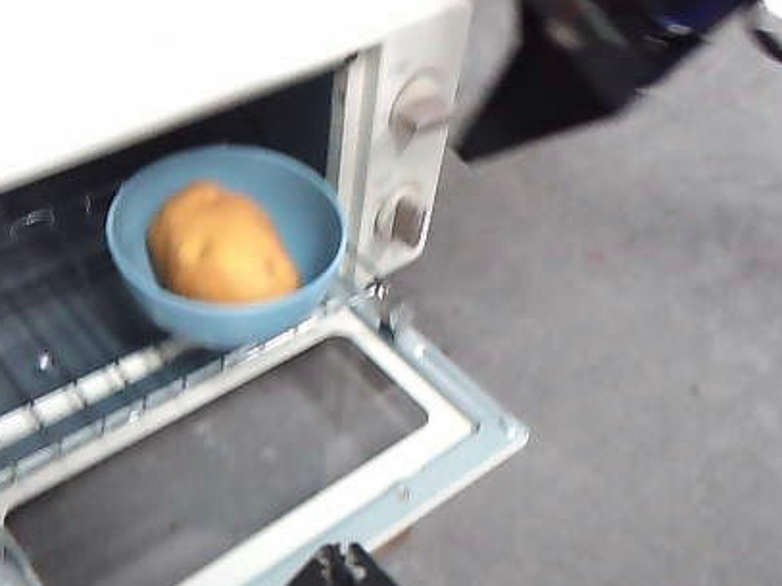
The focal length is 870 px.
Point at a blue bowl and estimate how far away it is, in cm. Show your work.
Pixel: (302, 204)
Endpoints: (131, 290), (330, 190)
Size in the image = √((330 - 131)² + (290 - 190)²) = 223 px
True size ≈ 11.8 cm
Depth = focal length × true size / size in the image = 870 × 11.8 / 223 = 46.0 cm
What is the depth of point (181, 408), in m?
0.506
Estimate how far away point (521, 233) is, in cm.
66.6
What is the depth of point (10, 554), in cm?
43.2
